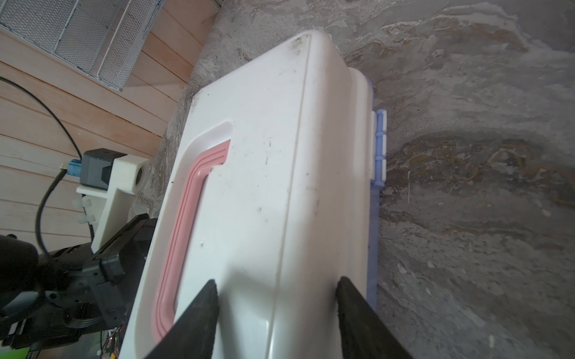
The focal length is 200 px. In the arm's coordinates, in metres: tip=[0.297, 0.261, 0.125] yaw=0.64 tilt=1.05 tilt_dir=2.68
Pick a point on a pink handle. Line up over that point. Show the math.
Pink handle: pixel (212, 157)
Where the gripper would land: (271, 290)
Error right in the picture ≈ -0.043 m
Error up in the picture ≈ 0.076 m
Picture right, in the arm's axes = (cos(yaw), sin(yaw)) = (cos(0.64), sin(0.64)) = (0.802, 0.597)
Picture up, in the arm's axes = (-sin(yaw), cos(yaw)) = (-0.597, 0.802)
Move = error right × picture right + error up × picture up = -0.043 × (0.802, 0.597) + 0.076 × (-0.597, 0.802) = (-0.080, 0.035) m
Target = tip + move = (0.297, 0.261) + (-0.080, 0.035) = (0.217, 0.296) m
Distance to move = √((-0.080)² + 0.035²) = 0.087 m
Lined up before the move (within 0.02 m)? 0.087 ≥ 0.02, so no
